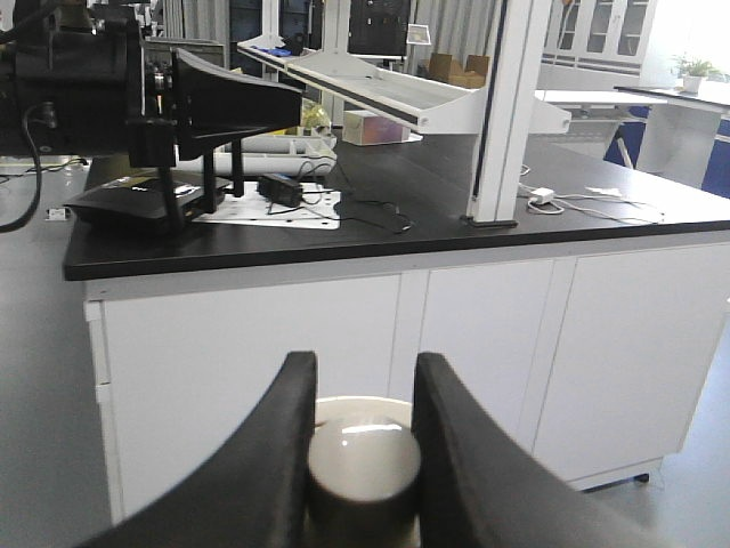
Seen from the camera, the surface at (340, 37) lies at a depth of 1876 mm.
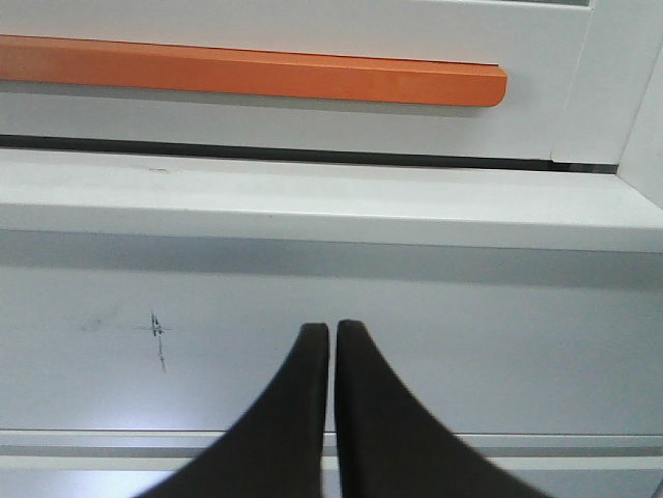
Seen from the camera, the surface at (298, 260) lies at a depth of 346 mm.
